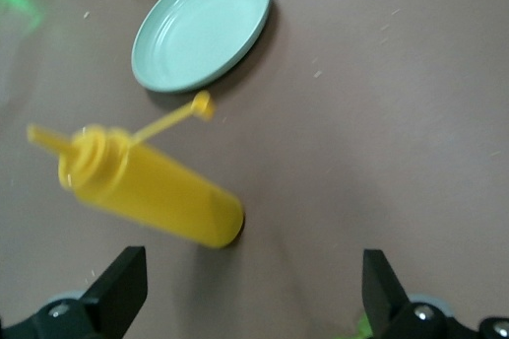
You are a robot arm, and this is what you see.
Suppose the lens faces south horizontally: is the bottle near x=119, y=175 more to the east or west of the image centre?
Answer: East.
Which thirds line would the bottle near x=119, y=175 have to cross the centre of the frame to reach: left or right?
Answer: Right.
